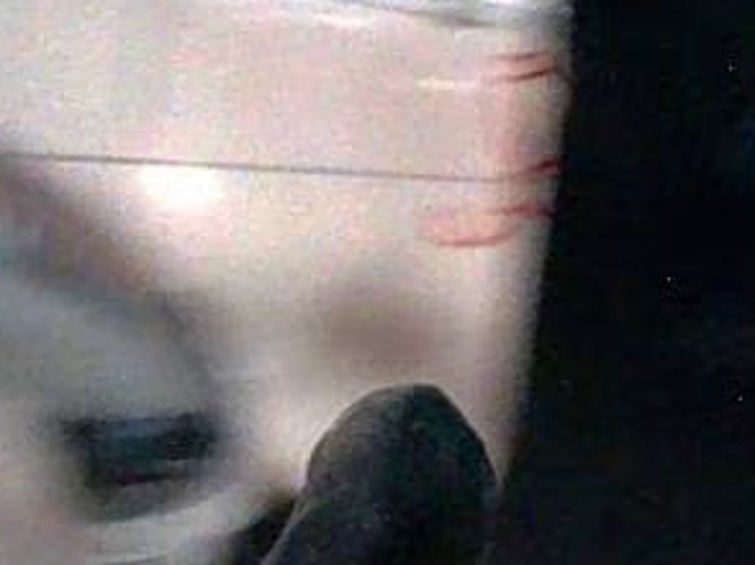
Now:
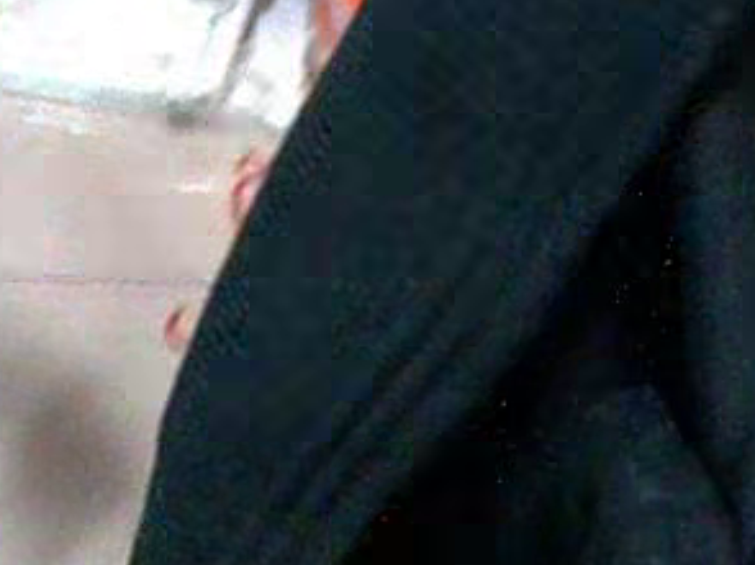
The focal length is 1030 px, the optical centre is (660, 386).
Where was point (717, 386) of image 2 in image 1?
moved
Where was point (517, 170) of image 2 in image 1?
moved
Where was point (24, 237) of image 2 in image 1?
[317, 132]
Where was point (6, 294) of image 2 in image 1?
[303, 186]
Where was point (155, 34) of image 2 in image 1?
out of view
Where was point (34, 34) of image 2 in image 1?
out of view
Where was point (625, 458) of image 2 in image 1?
on the gripper
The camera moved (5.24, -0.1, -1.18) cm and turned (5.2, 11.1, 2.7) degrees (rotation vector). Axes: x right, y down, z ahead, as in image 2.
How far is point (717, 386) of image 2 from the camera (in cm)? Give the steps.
Match in image 1: it moved, so can't triangulate
Depth by eye: about 8.4 cm
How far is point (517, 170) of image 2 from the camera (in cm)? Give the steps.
Match in image 1: it moved, so can't triangulate
Depth by eye: about 8.2 cm
